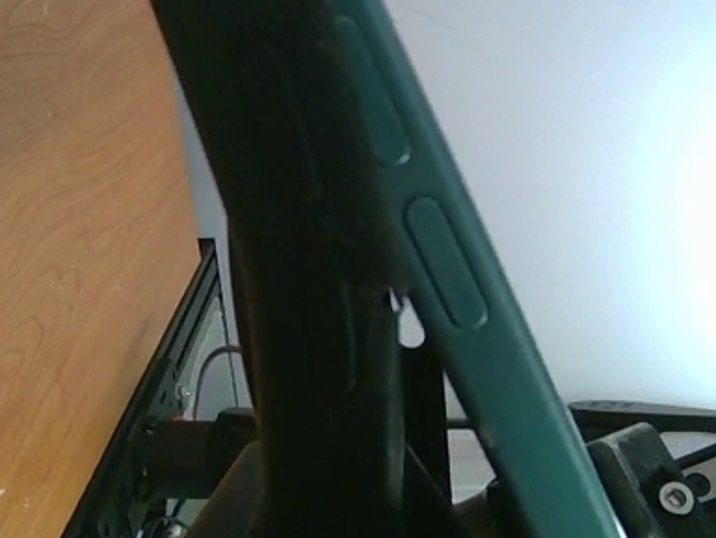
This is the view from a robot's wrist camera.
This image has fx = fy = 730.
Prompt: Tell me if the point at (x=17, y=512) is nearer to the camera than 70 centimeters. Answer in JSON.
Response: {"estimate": true}

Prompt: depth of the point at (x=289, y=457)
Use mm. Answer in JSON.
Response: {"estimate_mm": 70}

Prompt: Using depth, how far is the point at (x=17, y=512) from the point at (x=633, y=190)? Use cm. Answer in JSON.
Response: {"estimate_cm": 67.3}

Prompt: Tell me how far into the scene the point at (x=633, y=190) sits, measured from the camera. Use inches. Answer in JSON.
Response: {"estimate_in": 31.9}

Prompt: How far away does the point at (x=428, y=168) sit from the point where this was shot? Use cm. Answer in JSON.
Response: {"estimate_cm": 7.4}

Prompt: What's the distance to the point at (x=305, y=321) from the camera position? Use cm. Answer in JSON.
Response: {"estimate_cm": 6.5}

